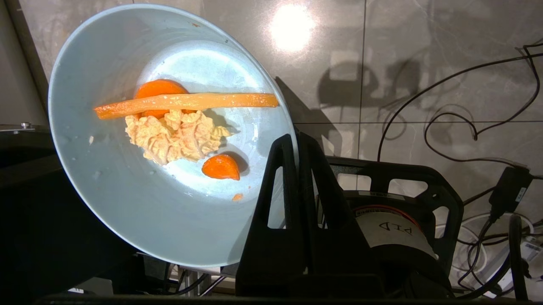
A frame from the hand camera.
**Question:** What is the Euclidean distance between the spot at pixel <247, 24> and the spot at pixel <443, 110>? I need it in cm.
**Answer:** 56.3

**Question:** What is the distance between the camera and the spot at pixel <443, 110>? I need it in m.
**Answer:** 0.705

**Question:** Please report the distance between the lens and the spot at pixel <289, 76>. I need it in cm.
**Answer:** 75.2

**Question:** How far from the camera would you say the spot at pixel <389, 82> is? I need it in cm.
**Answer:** 70.8

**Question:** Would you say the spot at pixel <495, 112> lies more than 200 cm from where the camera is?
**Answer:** No

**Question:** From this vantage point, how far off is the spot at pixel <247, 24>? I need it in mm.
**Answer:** 726

